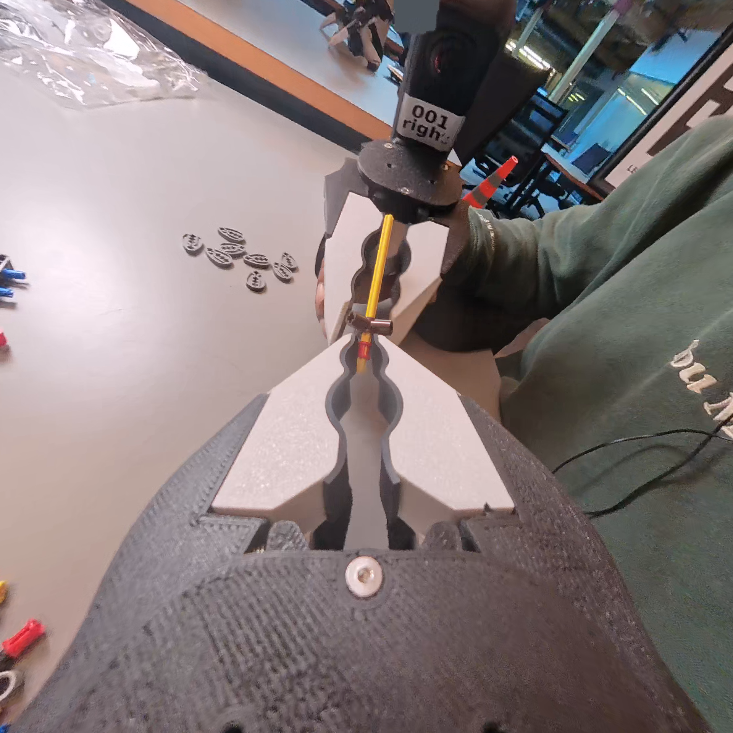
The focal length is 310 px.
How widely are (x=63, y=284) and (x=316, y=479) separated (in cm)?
23.1

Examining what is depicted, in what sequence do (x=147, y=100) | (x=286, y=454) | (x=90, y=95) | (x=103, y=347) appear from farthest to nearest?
(x=147, y=100)
(x=90, y=95)
(x=103, y=347)
(x=286, y=454)

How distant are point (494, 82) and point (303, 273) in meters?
1.183

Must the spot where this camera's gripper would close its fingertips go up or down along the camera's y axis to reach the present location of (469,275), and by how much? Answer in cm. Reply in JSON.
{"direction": "up", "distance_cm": 8.7}

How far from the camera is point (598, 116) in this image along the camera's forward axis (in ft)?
15.590

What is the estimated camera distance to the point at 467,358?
13.17 inches

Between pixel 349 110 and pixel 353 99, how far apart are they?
0.043m

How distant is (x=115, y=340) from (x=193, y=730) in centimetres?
20.9

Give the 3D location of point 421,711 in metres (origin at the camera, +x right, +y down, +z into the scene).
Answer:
(0.007, 0.042, 0.038)

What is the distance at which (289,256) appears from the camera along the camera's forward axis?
0.303 meters

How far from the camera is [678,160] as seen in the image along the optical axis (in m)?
0.257

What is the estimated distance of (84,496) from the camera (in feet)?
0.458

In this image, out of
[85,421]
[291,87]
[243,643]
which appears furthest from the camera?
[291,87]

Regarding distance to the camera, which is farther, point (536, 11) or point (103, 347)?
point (536, 11)

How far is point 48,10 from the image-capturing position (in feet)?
1.108

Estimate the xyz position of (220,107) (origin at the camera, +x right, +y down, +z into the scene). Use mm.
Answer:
(-213, -378, 448)

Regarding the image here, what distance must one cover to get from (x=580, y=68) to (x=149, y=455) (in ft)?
24.692

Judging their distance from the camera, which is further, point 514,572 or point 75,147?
point 75,147

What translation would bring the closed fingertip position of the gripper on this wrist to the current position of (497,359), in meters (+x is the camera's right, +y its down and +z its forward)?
(0.159, 0.005, 0.219)

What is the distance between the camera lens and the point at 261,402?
93mm

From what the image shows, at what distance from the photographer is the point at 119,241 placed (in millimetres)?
232

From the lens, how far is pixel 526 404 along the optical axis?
273 millimetres

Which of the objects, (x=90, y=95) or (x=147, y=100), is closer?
(x=90, y=95)

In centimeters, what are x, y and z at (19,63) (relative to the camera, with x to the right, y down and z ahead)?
(-33.9, -29.6, 30.1)

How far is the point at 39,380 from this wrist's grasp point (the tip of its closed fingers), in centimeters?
17.0

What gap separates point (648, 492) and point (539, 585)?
0.637 feet

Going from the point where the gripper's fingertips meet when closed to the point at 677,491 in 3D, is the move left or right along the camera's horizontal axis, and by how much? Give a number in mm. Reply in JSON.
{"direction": "right", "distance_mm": 173}
